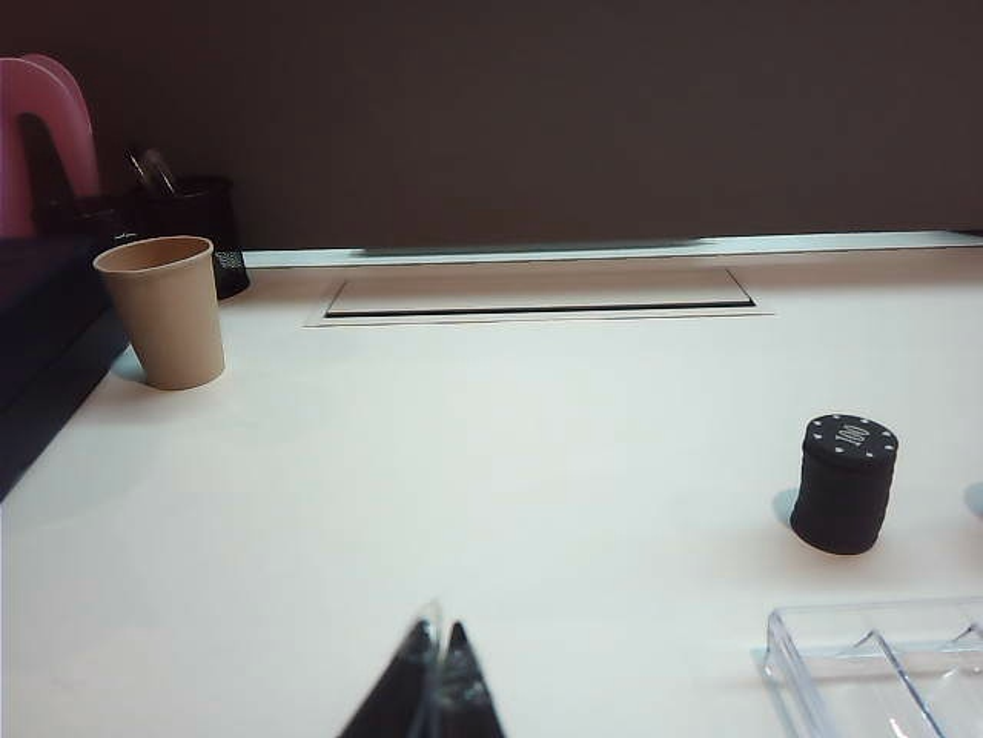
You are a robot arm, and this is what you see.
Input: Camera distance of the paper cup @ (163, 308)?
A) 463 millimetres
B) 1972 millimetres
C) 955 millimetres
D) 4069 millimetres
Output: A) 463 millimetres
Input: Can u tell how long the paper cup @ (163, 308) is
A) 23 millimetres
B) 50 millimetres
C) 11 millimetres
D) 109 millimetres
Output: D) 109 millimetres
